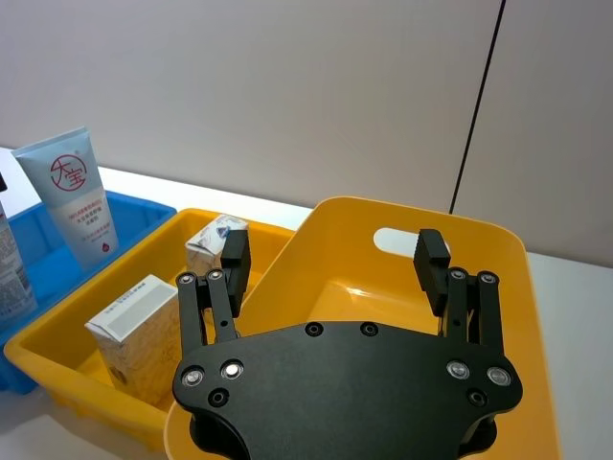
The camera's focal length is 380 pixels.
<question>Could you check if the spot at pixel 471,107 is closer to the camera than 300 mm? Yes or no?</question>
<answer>No.</answer>
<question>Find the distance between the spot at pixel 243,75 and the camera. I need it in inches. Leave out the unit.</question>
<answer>19.8</answer>
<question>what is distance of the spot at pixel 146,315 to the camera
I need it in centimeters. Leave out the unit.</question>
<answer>28.0</answer>
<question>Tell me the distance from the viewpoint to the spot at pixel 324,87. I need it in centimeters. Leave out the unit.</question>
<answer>46.9</answer>
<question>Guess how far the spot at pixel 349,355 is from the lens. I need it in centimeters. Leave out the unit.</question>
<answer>11.4</answer>
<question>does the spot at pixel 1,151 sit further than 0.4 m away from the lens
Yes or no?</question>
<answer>Yes.</answer>
